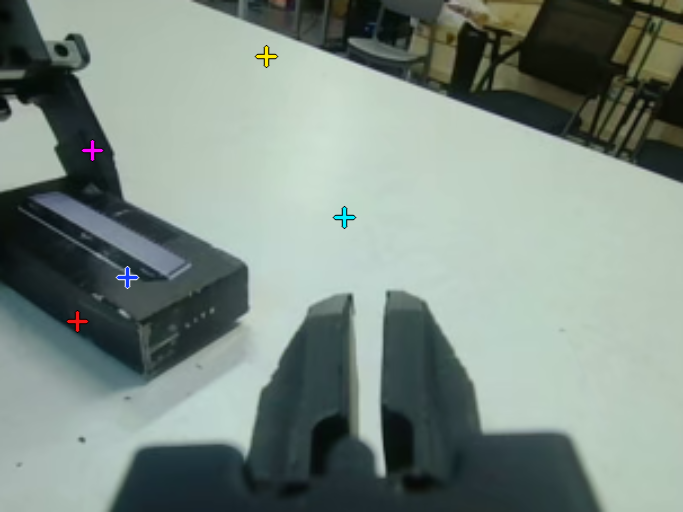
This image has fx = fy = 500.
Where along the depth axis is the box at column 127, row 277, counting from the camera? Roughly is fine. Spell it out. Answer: one hundred ninety-seven millimetres
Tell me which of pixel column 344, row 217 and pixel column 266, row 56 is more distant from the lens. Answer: pixel column 266, row 56
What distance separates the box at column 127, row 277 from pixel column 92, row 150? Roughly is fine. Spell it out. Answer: eighty-eight millimetres
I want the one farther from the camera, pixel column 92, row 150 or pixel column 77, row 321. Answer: pixel column 92, row 150
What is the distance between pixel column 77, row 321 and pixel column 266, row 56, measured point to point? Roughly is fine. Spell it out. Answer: five hundred thirty-four millimetres
